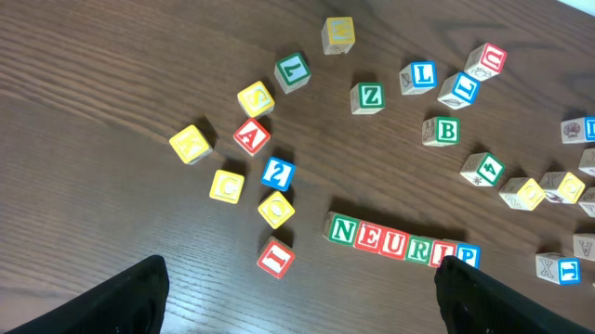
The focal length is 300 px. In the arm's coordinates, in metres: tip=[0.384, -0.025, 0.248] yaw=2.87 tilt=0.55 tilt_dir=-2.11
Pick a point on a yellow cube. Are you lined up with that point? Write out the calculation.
Yellow cube: pixel (275, 209)
Spot straight below the gripper: (263, 214)
Gap right in the image ~ 0.013 m
Gap up in the image ~ 0.006 m
Image right, in the arm's axes = (cos(yaw), sin(yaw)) = (cos(2.87), sin(2.87)) = (-0.963, 0.268)
Image up, in the arm's axes = (-sin(yaw), cos(yaw)) = (-0.268, -0.963)
Move = gap right * image right + gap up * image up = 0.013 * (-0.963, 0.268) + 0.006 * (-0.268, -0.963) = (-0.014, -0.002) m
Target = tip + move = (0.384, -0.025) + (-0.014, -0.002) = (0.370, -0.027) m
Length of the move = sqrt((-0.014)**2 + (-0.002)**2) = 0.014 m
Lined up (within 0.02 m)? 0.014 < 0.02, so yes
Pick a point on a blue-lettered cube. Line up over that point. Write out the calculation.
Blue-lettered cube: pixel (457, 96)
Spot straight below the gripper: (263, 214)
Gap right in the image ~ 0.225 m
Gap up in the image ~ 0.138 m
Image right, in the arm's axes = (cos(yaw), sin(yaw)) = (cos(2.87), sin(2.87)) = (-0.963, 0.268)
Image up, in the arm's axes = (-sin(yaw), cos(yaw)) = (-0.268, -0.963)
Move = gap right * image right + gap up * image up = 0.225 * (-0.963, 0.268) + 0.138 * (-0.268, -0.963) = (-0.254, -0.073) m
Target = tip + move = (0.384, -0.025) + (-0.254, -0.073) = (0.130, -0.098) m
Length of the move = sqrt((-0.254)**2 + (-0.073)**2) = 0.264 m
Lined up before moving (within 0.02 m)? 0.264 >= 0.02, so no
